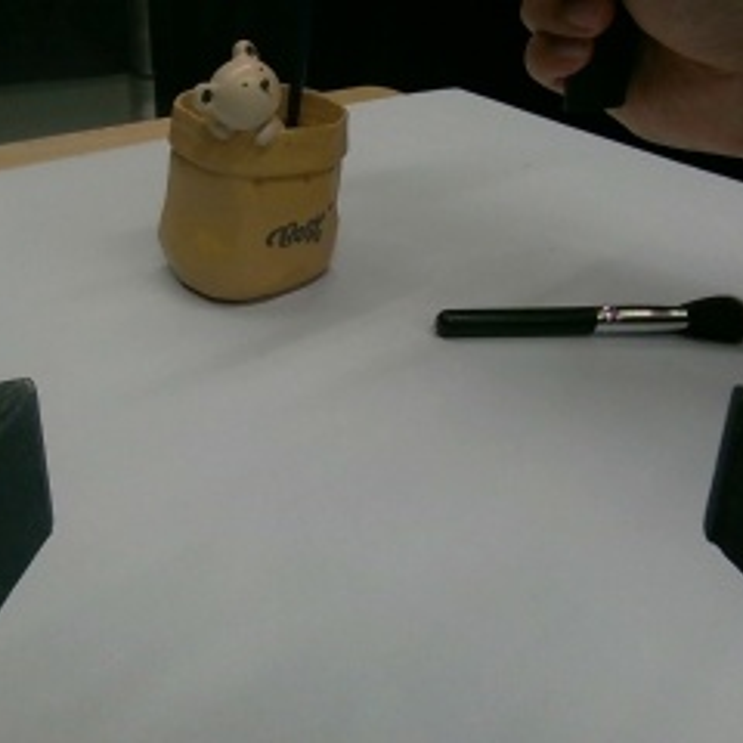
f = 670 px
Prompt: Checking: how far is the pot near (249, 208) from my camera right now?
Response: 27.8 cm.

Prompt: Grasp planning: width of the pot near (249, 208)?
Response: 7.4 cm.

